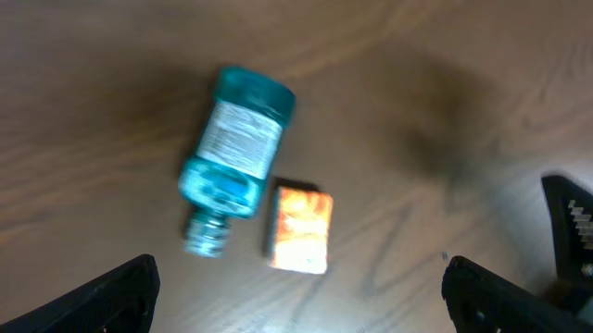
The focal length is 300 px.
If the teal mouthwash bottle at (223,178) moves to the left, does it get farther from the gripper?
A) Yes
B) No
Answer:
A
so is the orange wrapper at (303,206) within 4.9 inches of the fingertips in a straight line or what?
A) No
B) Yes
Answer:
A
